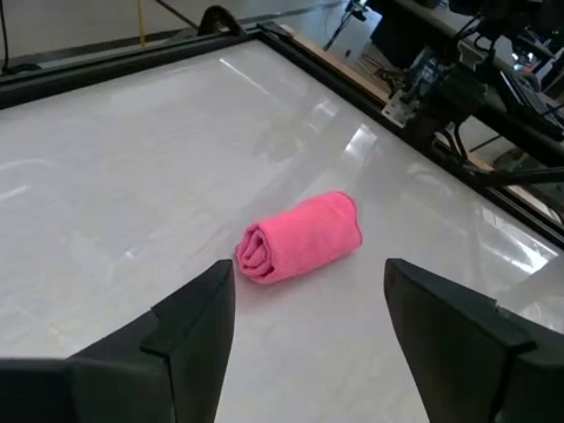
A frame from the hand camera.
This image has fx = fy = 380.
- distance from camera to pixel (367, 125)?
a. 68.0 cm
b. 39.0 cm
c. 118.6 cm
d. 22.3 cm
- a
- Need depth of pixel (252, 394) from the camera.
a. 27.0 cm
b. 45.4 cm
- a
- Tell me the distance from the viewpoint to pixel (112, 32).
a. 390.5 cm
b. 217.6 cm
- b
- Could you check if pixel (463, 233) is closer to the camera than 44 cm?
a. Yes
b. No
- b
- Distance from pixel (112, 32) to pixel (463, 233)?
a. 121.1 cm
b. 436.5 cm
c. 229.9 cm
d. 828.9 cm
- c
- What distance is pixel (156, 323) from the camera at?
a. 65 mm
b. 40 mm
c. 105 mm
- a
